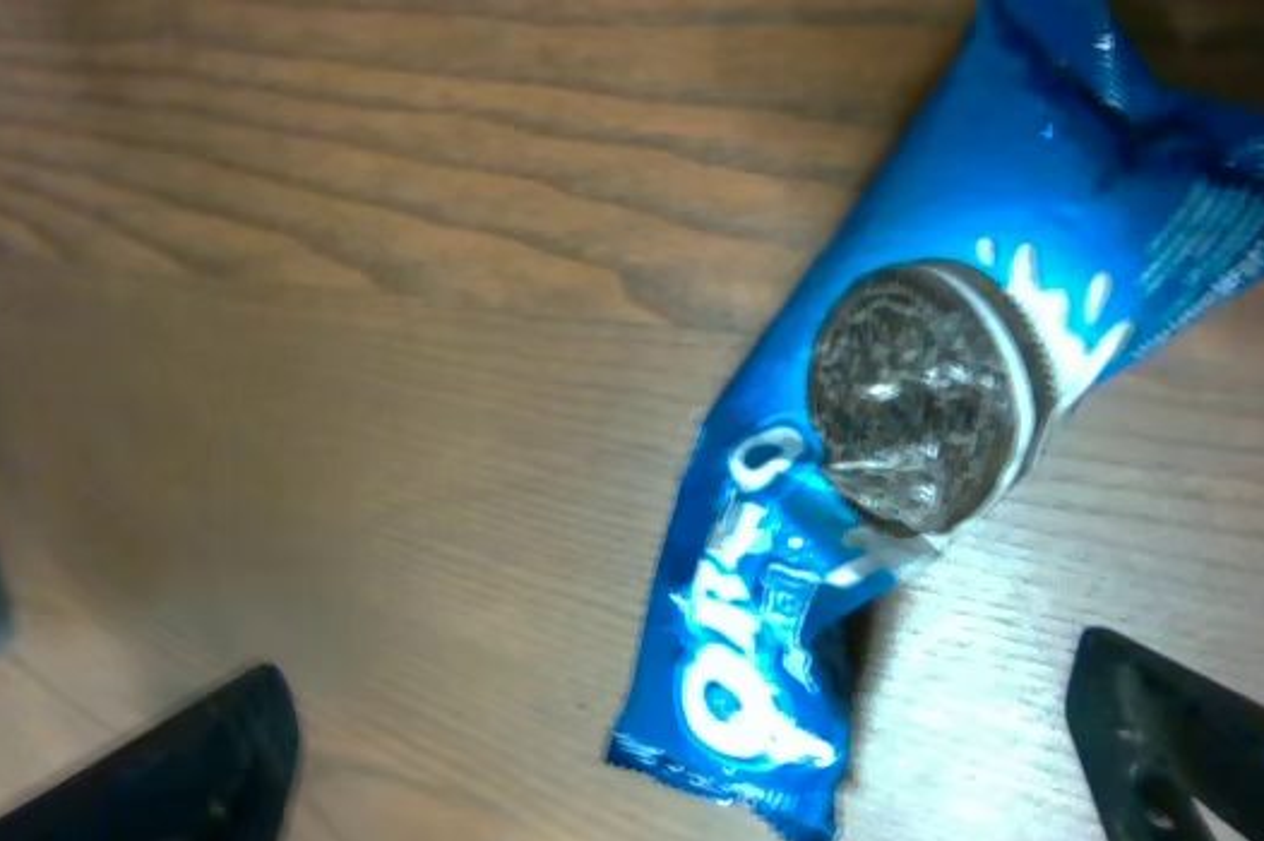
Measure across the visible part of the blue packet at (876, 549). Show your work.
True size ≈ 16.2 cm
Edges: (713, 798), (1177, 94)
Size in pixels = √((1177 - 713)² + (798 - 94)²) = 843 px
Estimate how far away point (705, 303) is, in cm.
17.3
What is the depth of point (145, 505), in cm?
31.6
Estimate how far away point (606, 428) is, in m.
0.196
